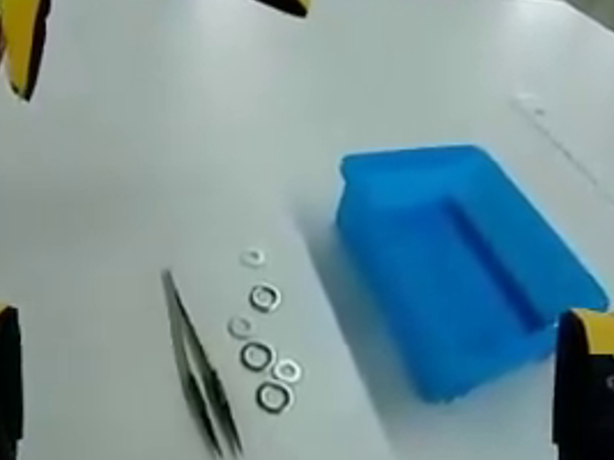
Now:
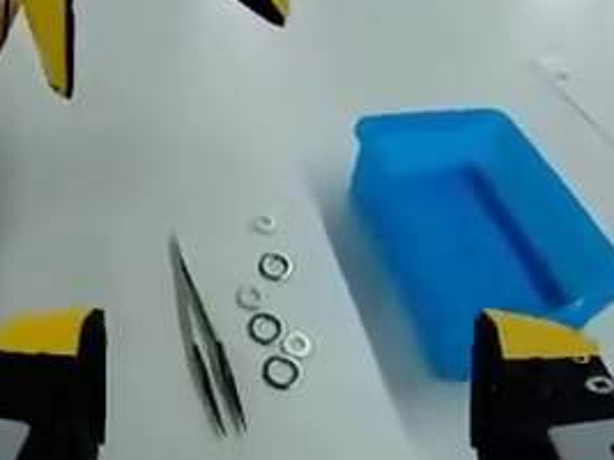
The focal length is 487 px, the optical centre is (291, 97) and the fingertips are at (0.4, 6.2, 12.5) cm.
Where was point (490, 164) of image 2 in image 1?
[470, 198]
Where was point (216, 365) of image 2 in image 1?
[211, 392]
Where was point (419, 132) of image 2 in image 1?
[402, 168]
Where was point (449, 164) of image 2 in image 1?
[430, 198]
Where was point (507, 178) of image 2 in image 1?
[486, 211]
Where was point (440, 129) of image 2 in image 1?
[421, 166]
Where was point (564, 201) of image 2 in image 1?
[542, 232]
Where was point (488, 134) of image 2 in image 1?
[468, 170]
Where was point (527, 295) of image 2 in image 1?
[509, 322]
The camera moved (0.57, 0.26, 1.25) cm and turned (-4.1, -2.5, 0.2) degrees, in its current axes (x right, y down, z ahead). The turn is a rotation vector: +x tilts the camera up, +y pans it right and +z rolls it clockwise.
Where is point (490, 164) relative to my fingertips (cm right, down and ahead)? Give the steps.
Same point in image 1: (470, 198)
Lens distortion: too large to triangulate
Estimated depth ≈ 33.9 cm
Right of the camera ≈ 14.8 cm
Down from the camera ≈ 5.0 cm
Offset = (right, down, depth) − fingertips = (14.8, 5.0, 33.9) − (0.4, 6.2, 12.5) = (14.4, -1.2, 21.4) cm
Between the fingers? no
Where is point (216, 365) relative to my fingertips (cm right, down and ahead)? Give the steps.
Same point in image 1: (211, 392)
Lens distortion: too large to triangulate
Estimated depth ≈ 21.0 cm
Right of the camera ≈ -3.7 cm
Down from the camera ≈ 13.1 cm
Offset = (right, down, depth) − fingertips = (-3.7, 13.1, 21.0) − (0.4, 6.2, 12.5) = (-4.1, 6.9, 8.5) cm
Between the fingers? no
